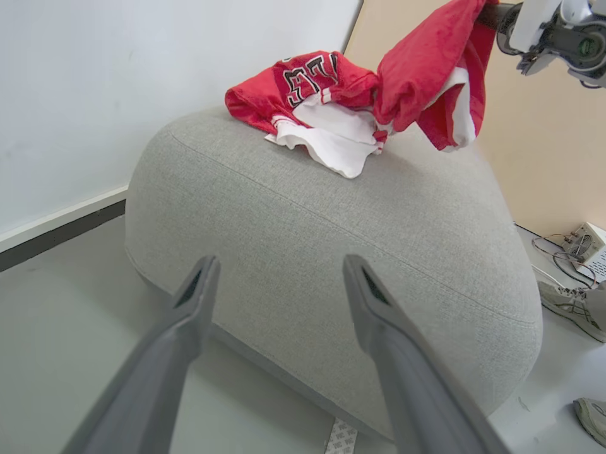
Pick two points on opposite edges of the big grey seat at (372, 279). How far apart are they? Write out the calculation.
Actual span ~ 54.7 cm
Opposite edges: (127, 252), (539, 299)
Apparent span = sqrt((539 - 127)**2 + (299 - 252)**2) = 415 px
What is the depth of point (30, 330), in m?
0.462
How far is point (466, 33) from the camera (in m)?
0.287
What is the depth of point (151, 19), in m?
0.533
